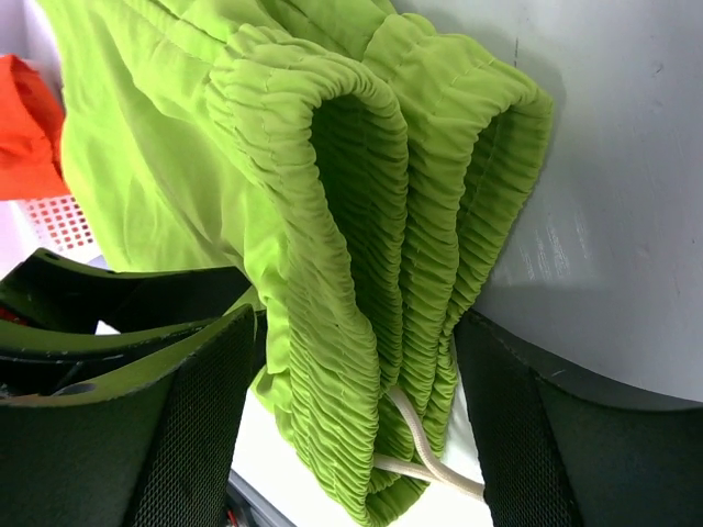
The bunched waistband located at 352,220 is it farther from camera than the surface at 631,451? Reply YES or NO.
YES
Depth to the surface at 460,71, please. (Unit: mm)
It's 103 millimeters away.
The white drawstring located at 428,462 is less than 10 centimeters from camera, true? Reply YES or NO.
NO
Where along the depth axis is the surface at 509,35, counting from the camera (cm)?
Depth: 10.6 centimeters.
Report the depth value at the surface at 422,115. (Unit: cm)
It's 10.6 centimeters away.
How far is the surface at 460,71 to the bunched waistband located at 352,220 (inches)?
Close to 2.0 inches.
